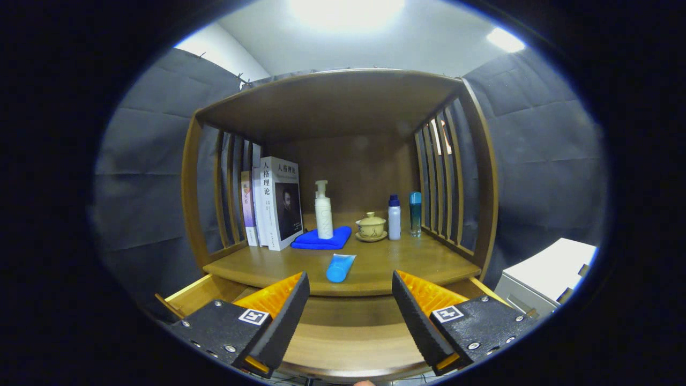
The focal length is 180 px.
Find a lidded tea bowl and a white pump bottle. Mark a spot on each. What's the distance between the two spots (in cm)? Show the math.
Lidded tea bowl: pixel (371, 226), depth: about 43.7 cm
White pump bottle: pixel (322, 211), depth: about 46.5 cm
Gap in the image plane: about 13.2 cm
Depth gap = 46.5 - 43.7 = 2.8 cm
Total distance = sqrt(gap in the image plane^2 + depth gap^2) = sqrt(13.2^2 + 2.8^2) = 13.5 cm
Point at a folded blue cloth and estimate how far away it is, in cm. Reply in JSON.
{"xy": [317, 243], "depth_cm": 41.7}
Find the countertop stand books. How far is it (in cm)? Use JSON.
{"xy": [276, 209], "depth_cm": 40.4}
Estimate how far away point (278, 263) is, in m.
0.325
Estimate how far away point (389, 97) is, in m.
0.289
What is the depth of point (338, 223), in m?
0.564
